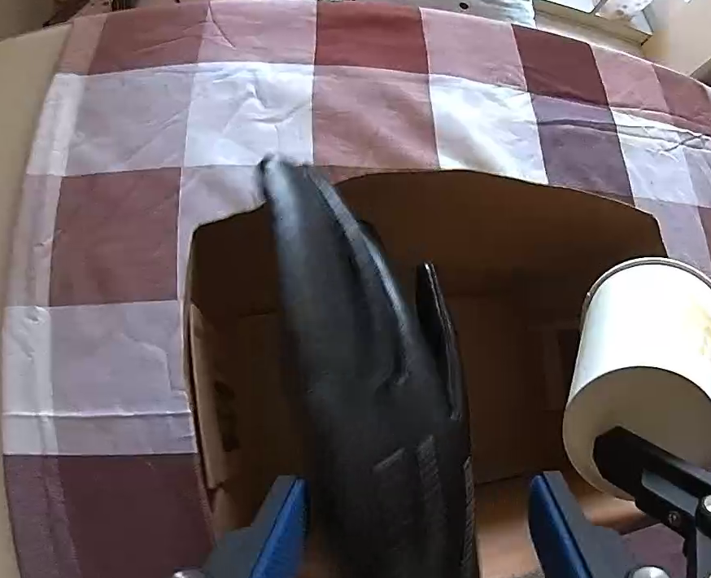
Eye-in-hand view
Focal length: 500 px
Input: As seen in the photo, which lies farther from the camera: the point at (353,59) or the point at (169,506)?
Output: point at (353,59)
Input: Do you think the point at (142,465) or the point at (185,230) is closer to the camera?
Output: point at (142,465)
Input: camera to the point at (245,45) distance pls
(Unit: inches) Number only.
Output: 16.7
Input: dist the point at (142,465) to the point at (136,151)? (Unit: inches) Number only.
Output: 9.8
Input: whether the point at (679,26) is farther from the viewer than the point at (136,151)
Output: yep
